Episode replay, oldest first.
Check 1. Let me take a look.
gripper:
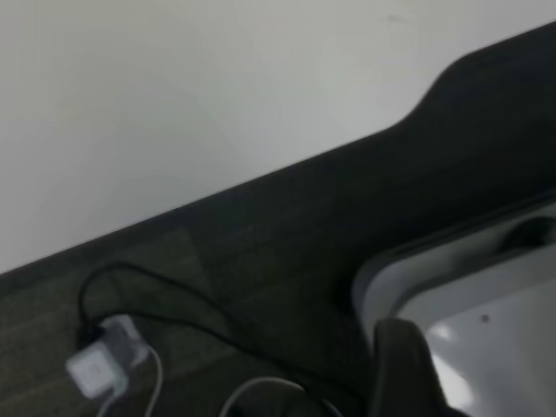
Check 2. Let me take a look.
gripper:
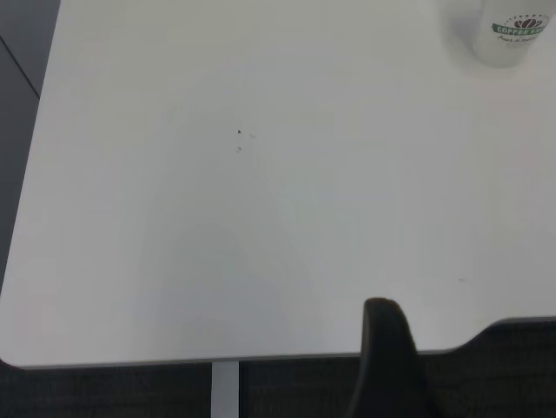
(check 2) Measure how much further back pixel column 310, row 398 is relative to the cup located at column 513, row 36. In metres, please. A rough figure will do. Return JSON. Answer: {"estimate_m": 0.7}
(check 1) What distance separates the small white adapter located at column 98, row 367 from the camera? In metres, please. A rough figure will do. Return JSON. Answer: {"estimate_m": 1.1}
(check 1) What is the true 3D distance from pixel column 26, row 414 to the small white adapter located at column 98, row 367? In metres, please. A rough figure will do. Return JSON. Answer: {"estimate_m": 0.2}
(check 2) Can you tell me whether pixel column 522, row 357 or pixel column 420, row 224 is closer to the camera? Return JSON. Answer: {"estimate": "pixel column 420, row 224"}
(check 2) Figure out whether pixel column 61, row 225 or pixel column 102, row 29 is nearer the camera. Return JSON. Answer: {"estimate": "pixel column 61, row 225"}
